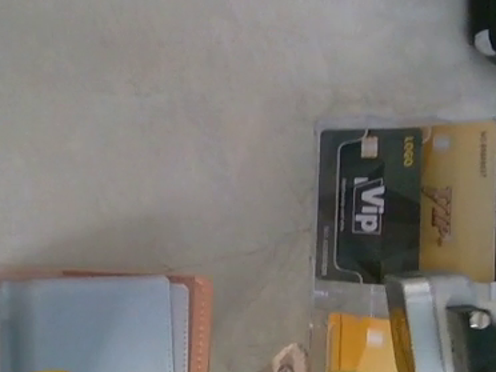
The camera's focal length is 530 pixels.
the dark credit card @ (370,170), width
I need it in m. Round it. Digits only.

0.05

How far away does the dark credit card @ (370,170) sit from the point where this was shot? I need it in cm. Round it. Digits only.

29

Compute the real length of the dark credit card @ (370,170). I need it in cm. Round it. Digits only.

8

